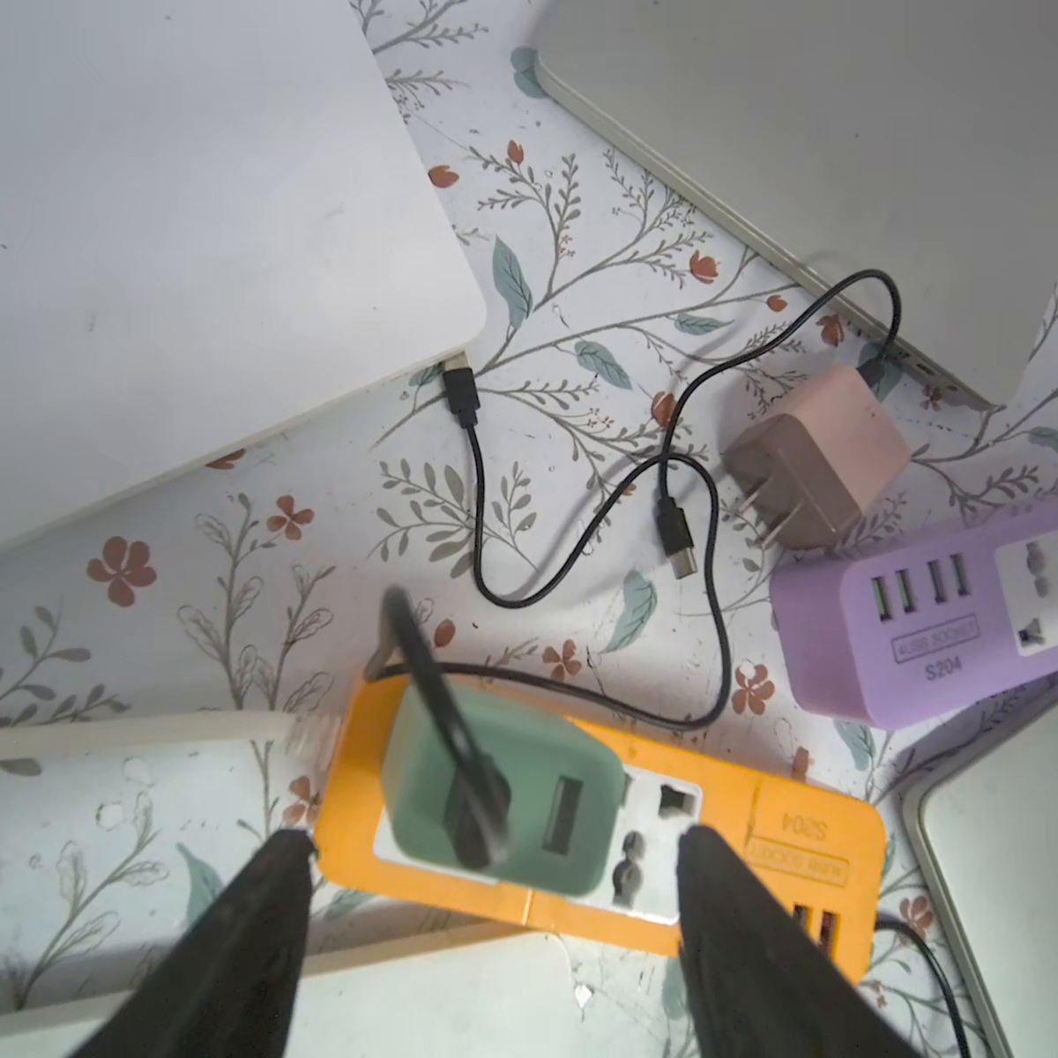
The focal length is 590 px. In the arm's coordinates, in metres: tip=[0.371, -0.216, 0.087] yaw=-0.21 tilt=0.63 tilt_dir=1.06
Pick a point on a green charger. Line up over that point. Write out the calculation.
Green charger: pixel (585, 763)
Going straight down, the gripper lands at: (453, 751)
Offset right in the image ≈ 0.016 m
Offset up in the image ≈ 0.011 m, ignoring height (the point only appears below the landing spot because of the viewpoint)
Image right, in the arm's axes = (cos(yaw), sin(yaw)) = (cos(-0.21), sin(-0.21)) = (0.978, -0.208)
Image up, in the arm's axes = (-sin(yaw), cos(yaw)) = (0.208, 0.978)
Move = offset right * image right + offset up * image up = 0.016 * (0.978, -0.208) + 0.011 * (0.208, 0.978) = (0.018, 0.007) m
New position = tip + move = (0.371, -0.216) + (0.018, 0.007) = (0.389, -0.209) m
Length of the move = sqrt(0.018^2 + 0.007^2) = 0.019 m
Lined up before moving (within 0.02 m)? 0.019 < 0.02, so yes
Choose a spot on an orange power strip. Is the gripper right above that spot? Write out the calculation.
Orange power strip: pixel (784, 823)
Going straight down, the gripper lands at: (453, 751)
Offset right in the image ≈ 0.089 m
Offset up in the image ≈ -0.019 m
Image right, in the arm's axes = (cos(yaw), sin(yaw)) = (cos(-0.21), sin(-0.21)) = (0.978, -0.208)
Image up, in the arm's axes = (-sin(yaw), cos(yaw)) = (0.208, 0.978)
Move = offset right * image right + offset up * image up = 0.089 * (0.978, -0.208) + (-0.019) * (0.208, 0.978) = (0.083, -0.037) m
New position = tip + move = (0.371, -0.216) + (0.083, -0.037) = (0.454, -0.253) m
Length of the move = sqrt(0.083^2 + (-0.037)^2) = 0.091 m
Lined up (within 0.02 m)? 0.091 >= 0.02, so no
